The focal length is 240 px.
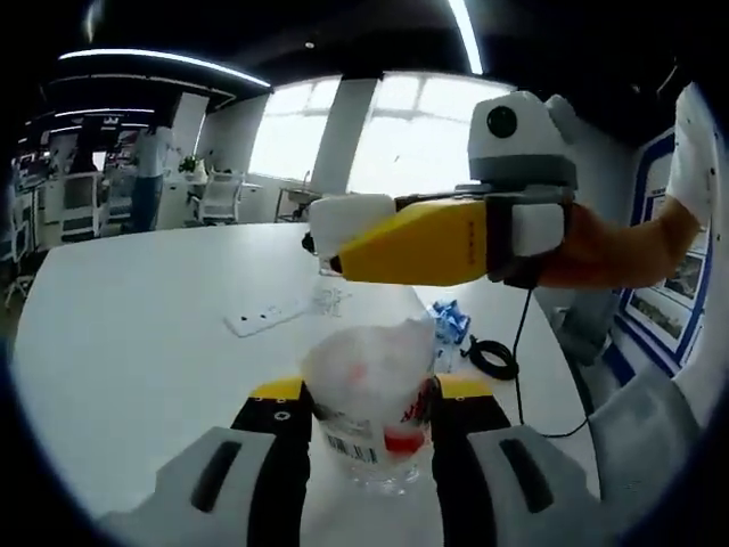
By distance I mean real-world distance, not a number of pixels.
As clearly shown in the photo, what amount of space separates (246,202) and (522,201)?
11.171 feet

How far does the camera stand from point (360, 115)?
2.572 metres

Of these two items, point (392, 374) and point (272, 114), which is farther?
point (272, 114)

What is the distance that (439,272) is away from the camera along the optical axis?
0.070 meters

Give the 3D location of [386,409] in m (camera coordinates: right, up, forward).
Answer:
(0.006, -0.052, 0.078)

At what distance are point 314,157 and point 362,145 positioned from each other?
2.536ft

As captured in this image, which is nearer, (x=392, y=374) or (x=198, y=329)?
(x=392, y=374)

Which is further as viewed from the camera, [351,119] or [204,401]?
[351,119]

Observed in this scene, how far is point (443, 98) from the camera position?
2126 millimetres

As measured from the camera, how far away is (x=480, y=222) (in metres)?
0.070

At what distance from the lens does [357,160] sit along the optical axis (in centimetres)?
273.6

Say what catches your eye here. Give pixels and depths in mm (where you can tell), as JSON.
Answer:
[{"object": "clear plastic water bottle", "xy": [367, 362]}, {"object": "white power strip", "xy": [264, 318], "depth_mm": 354}, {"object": "white table", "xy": [137, 376]}, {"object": "blue crumpled wrapper", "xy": [451, 324], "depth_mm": 467}, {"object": "coiled black cable", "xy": [494, 357]}]

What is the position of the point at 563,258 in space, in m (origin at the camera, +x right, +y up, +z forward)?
(0.139, 0.009, 0.132)

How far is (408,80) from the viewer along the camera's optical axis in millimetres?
2255

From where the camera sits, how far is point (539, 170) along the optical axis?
107mm

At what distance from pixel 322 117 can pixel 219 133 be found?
3.143m

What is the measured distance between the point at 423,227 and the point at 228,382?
26.8 centimetres

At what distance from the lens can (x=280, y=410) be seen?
75mm
